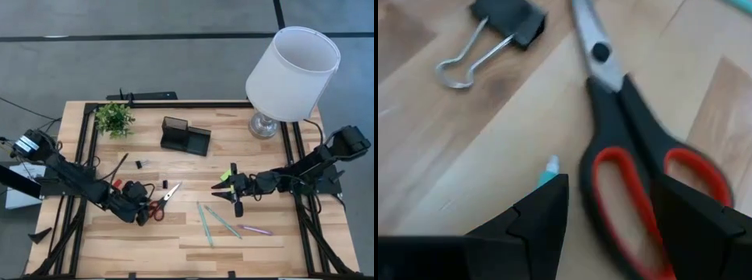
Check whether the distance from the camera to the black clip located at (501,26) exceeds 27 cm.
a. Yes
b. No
b. No
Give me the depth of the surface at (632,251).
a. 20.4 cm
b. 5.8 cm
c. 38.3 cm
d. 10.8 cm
d. 10.8 cm
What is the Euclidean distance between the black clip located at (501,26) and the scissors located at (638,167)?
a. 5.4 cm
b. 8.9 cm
b. 8.9 cm
